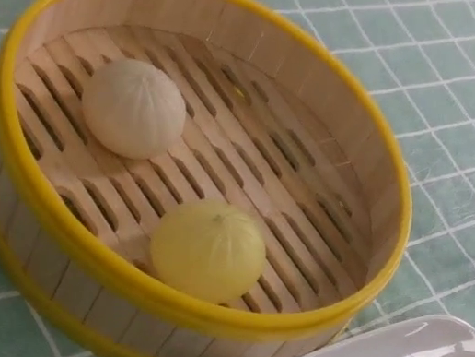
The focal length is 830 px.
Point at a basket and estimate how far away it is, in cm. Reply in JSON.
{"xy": [286, 151], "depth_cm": 49.4}
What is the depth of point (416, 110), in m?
0.615
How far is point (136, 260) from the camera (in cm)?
40.4
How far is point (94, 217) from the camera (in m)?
0.405
